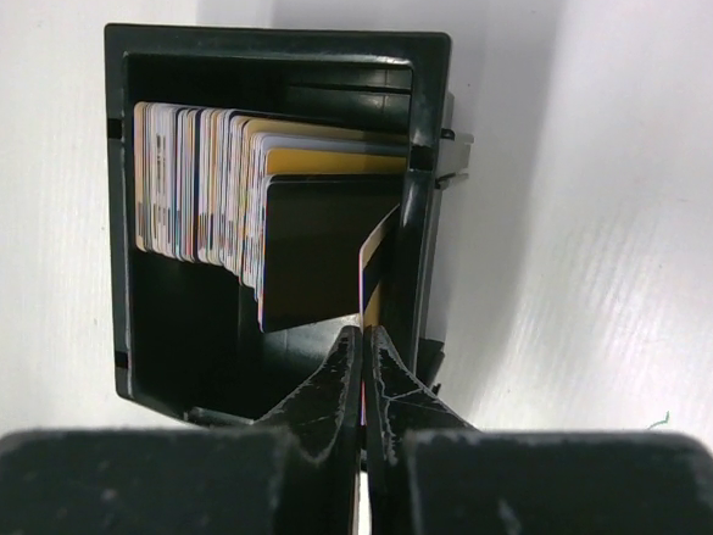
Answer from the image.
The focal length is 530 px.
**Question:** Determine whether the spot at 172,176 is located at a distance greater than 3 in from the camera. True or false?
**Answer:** true

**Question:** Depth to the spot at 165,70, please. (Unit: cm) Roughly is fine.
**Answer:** 19 cm

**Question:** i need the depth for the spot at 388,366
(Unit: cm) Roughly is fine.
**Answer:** 11 cm

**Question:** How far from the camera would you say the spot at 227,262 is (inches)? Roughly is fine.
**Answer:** 7 in

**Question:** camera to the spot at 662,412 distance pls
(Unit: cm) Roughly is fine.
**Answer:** 22 cm

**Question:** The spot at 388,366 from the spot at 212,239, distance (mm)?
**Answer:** 101 mm

